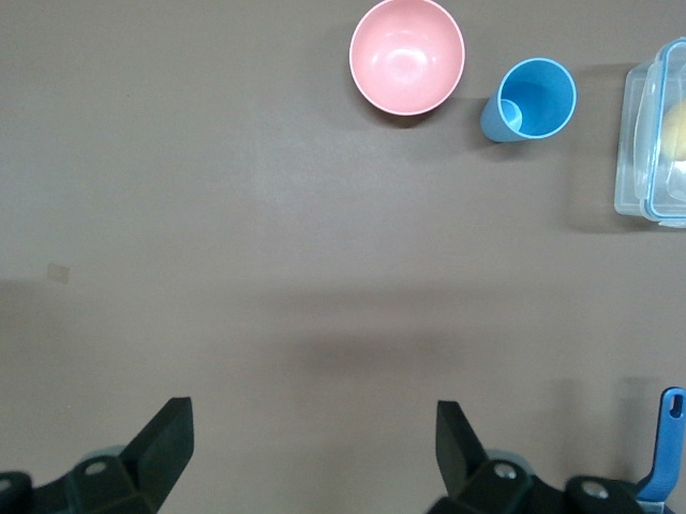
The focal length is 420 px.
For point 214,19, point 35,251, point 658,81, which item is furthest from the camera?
point 35,251

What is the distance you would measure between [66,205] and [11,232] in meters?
0.089

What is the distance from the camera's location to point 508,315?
56.9 centimetres

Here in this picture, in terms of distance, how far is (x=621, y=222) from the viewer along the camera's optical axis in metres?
0.554

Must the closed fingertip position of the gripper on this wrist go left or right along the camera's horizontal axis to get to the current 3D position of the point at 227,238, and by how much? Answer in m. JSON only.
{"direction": "left", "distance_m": 0.149}

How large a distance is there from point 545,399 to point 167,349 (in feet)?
1.759

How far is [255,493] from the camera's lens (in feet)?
1.975

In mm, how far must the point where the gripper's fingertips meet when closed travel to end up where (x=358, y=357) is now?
422

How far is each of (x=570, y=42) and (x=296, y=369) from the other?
0.567 metres

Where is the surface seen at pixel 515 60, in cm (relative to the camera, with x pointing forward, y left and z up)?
(53.4, -22.0, 25.8)

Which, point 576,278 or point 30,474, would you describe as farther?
point 30,474

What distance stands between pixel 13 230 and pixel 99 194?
5.19 inches

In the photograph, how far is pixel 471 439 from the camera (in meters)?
0.121

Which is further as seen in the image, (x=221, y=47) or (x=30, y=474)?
(x=30, y=474)

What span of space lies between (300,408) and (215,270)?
22.8 cm

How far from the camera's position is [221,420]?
0.590m

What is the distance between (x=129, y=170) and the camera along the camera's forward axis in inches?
21.80

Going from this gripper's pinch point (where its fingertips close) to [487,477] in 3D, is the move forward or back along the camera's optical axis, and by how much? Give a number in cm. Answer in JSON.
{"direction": "back", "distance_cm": 6.1}

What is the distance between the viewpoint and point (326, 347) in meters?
0.577

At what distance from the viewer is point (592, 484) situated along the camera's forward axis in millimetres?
97

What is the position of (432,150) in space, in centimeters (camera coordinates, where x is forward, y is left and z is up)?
(54.7, -11.4, 14.3)

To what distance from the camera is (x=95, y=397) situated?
589 mm

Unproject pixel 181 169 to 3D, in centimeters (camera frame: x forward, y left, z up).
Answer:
(55.3, 21.9, 11.9)

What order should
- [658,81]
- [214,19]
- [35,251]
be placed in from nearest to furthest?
[658,81] < [214,19] < [35,251]

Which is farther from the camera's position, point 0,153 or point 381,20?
point 0,153

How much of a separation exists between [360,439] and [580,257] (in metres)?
0.397

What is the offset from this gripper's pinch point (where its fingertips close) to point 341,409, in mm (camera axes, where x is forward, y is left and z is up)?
(422, -5, -154)
